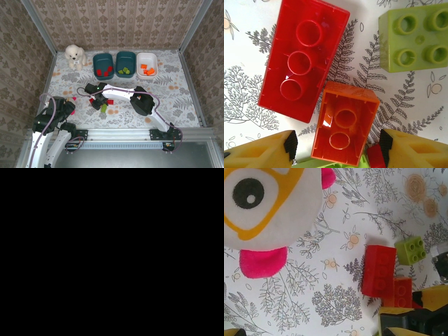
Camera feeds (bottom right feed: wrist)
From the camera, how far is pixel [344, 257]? 11.4 in
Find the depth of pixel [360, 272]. 11.9 in
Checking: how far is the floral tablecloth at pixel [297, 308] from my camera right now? 10.3 in
